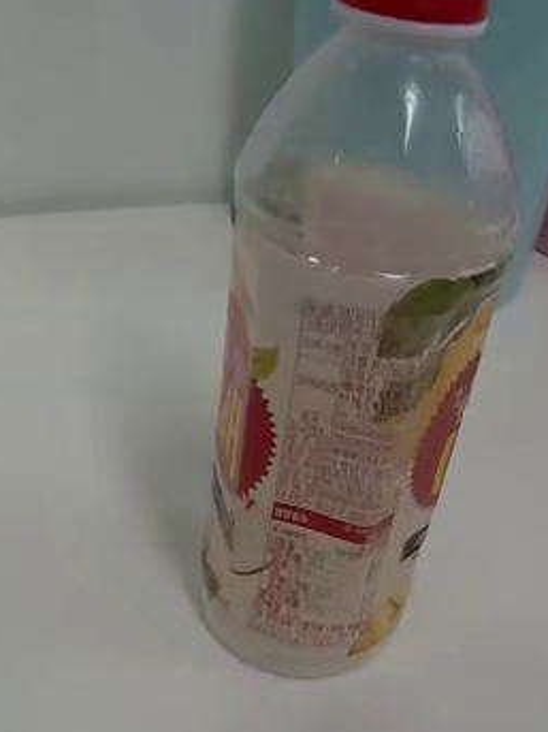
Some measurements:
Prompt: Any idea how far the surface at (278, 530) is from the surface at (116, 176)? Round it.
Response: 33 centimetres

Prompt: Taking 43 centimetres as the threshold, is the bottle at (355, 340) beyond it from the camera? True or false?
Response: False

